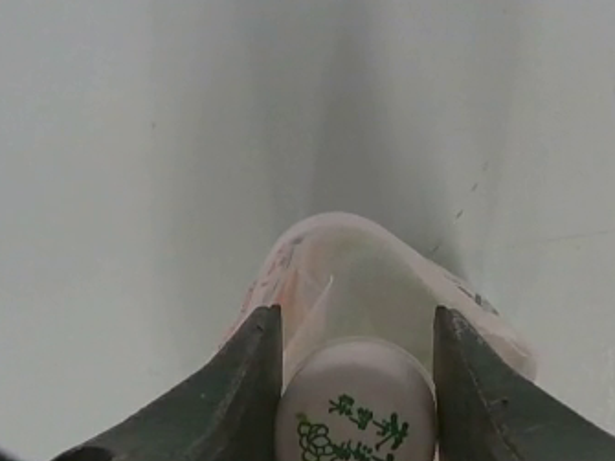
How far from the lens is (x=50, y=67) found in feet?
1.33

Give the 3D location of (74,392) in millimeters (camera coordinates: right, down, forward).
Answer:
(-125, 87, 395)

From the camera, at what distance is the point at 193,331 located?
380 millimetres

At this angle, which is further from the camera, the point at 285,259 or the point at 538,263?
the point at 285,259

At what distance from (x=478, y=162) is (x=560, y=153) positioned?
0.04m

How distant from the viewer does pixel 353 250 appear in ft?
1.18

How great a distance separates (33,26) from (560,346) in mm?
327

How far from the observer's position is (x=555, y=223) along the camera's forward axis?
1.104 ft

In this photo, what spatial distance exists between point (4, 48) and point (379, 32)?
0.21 m

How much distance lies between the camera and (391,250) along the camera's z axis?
1.163 ft

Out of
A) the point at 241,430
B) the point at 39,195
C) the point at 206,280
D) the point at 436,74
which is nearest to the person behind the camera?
the point at 241,430

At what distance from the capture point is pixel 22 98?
0.41m

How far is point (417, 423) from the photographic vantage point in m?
0.12

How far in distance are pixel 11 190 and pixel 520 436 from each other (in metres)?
0.38

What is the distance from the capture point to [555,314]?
1.099 ft

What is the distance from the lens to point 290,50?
1.220 ft

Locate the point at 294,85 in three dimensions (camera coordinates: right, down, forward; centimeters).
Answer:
(-0.6, -7.4, 37.1)

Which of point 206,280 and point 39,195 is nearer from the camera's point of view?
point 206,280

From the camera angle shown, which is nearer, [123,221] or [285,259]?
[285,259]

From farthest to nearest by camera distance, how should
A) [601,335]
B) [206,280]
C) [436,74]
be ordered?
[206,280]
[436,74]
[601,335]

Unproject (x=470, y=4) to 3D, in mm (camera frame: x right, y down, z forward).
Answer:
(81, -111, 350)

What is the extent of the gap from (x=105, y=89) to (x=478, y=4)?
7.91 inches

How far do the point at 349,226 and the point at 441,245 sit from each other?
4.7cm
